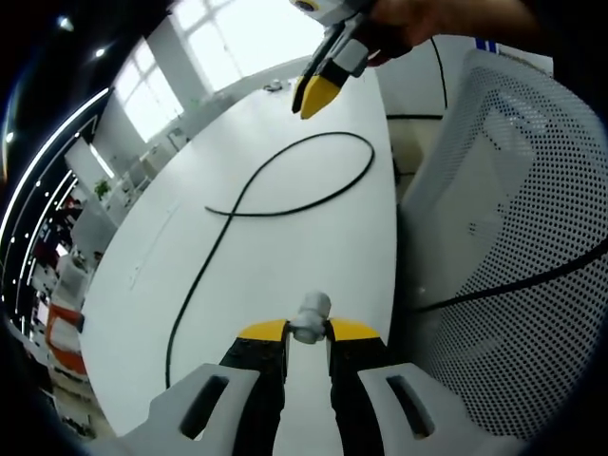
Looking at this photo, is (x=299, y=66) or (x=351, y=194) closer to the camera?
(x=351, y=194)

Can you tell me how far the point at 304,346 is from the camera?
0.639 feet

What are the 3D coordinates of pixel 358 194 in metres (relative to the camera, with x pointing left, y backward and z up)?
(-0.085, -0.308, 0.056)

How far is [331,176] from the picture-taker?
0.357m

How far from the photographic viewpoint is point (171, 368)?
20.8 centimetres

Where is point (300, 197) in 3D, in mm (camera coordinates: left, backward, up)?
(8, -346, 57)

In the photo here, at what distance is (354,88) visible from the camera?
701mm

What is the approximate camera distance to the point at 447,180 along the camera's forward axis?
171 mm

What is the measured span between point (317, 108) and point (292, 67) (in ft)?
7.574

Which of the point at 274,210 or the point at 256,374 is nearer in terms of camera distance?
the point at 256,374

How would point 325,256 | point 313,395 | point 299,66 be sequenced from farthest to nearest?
point 299,66, point 325,256, point 313,395

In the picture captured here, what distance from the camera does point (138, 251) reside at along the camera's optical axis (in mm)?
453

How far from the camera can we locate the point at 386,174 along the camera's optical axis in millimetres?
317

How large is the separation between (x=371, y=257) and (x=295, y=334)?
0.164 metres

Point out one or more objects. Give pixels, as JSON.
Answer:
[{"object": "cable gland", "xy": [313, 308]}, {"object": "mesh chair", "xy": [513, 190]}]

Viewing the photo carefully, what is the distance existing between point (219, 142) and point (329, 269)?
29.58 inches

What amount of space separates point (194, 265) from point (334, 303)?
0.869 feet

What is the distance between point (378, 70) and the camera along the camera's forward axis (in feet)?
5.205
